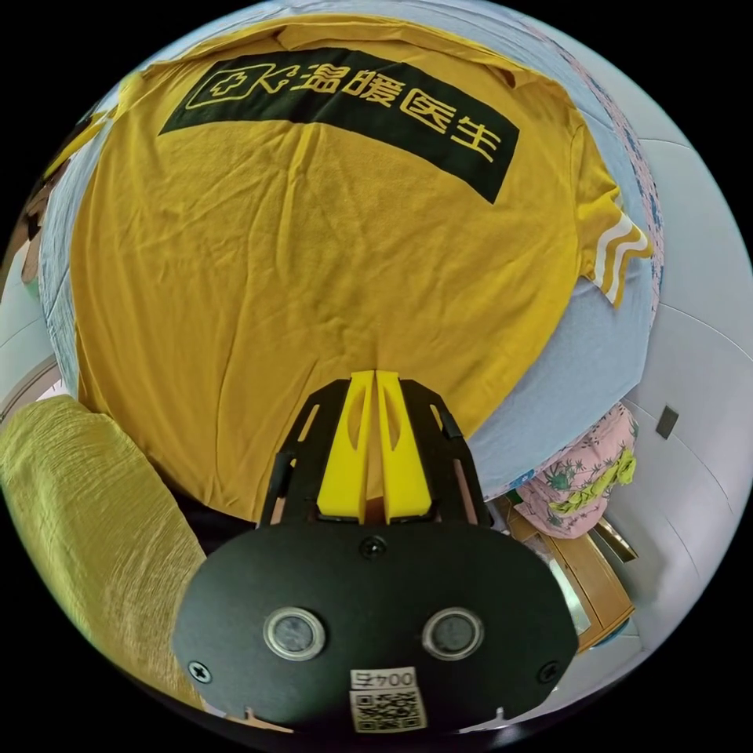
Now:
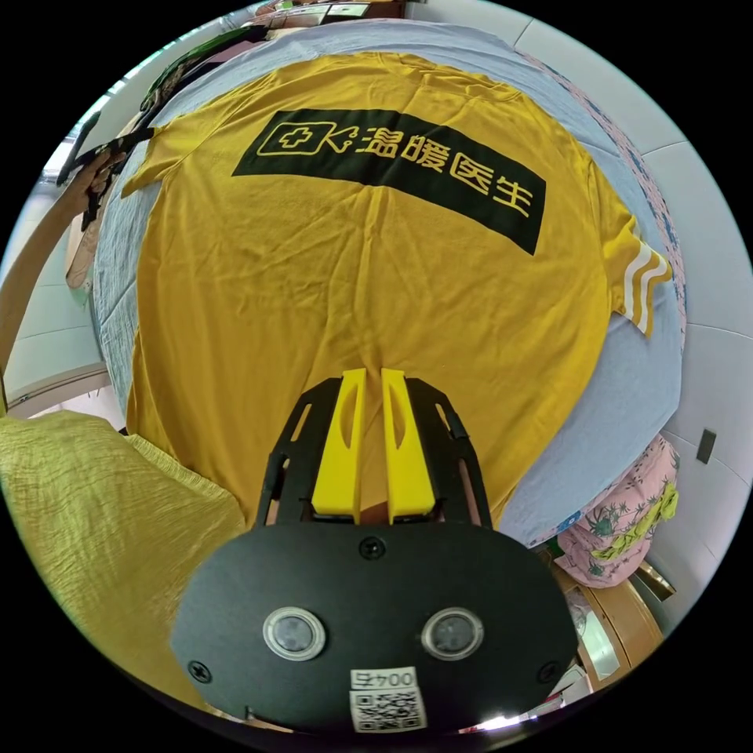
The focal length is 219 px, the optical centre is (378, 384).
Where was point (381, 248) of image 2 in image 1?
[307, 191]
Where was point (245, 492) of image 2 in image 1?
[197, 467]
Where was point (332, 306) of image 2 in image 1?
[253, 261]
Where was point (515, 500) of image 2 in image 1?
hidden
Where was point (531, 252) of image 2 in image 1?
[491, 199]
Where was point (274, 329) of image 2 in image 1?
[194, 293]
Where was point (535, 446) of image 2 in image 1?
[481, 409]
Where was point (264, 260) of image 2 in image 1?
[182, 218]
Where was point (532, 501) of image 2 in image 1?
[481, 459]
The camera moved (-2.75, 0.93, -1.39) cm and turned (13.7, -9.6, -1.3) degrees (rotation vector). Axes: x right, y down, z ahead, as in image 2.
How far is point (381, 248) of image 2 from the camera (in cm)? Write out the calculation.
Same point in image 1: (307, 191)
Lens distortion: too large to triangulate
Depth by eye ≈ 16.4 cm
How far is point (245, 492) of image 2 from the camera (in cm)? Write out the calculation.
Same point in image 1: (197, 467)
Lens distortion: too large to triangulate
Depth by eye ≈ 22.3 cm
